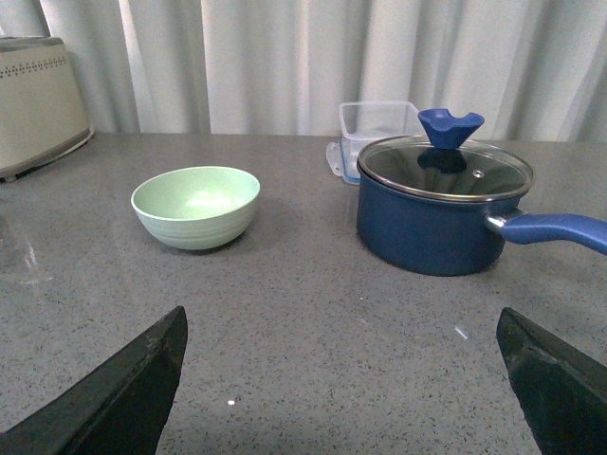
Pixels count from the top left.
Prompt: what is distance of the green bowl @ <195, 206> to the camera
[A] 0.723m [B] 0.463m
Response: B

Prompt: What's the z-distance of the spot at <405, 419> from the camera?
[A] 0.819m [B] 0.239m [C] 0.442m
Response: B

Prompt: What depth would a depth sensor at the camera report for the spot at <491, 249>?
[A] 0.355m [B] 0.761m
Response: A

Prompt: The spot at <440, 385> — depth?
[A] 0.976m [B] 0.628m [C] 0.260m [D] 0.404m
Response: C

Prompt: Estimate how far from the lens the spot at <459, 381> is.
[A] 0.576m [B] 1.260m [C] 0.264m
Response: C

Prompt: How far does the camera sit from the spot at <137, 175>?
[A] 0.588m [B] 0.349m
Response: A

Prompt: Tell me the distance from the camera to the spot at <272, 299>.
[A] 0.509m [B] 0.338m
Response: B

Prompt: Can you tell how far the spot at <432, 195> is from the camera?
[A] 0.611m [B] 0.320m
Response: B

